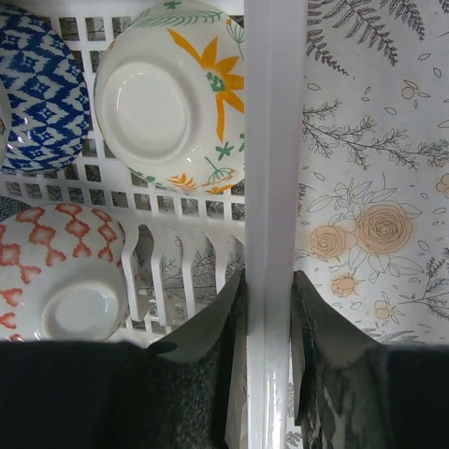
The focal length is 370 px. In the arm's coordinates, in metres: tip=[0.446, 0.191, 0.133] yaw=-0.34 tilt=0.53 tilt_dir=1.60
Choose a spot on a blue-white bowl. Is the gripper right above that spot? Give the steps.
Blue-white bowl: pixel (35, 65)
Spot straight below the gripper: (269, 275)
Error right in the picture: about -0.174 m
Error up in the picture: about 0.085 m
Picture right, in the arm's axes = (cos(yaw), sin(yaw)) = (cos(-0.34), sin(-0.34)) = (0.943, -0.333)
Picture up, in the arm's axes = (-sin(yaw), cos(yaw)) = (0.333, 0.943)
Move = error right * picture right + error up * picture up = -0.174 * (0.943, -0.333) + 0.085 * (0.333, 0.943) = (-0.136, 0.138) m
Target = tip + move = (0.446, 0.191) + (-0.136, 0.138) = (0.310, 0.329) m
Distance to move = sqrt((-0.136)^2 + 0.138^2) = 0.194 m
Lined up (within 0.02 m)? 0.194 >= 0.02, so no
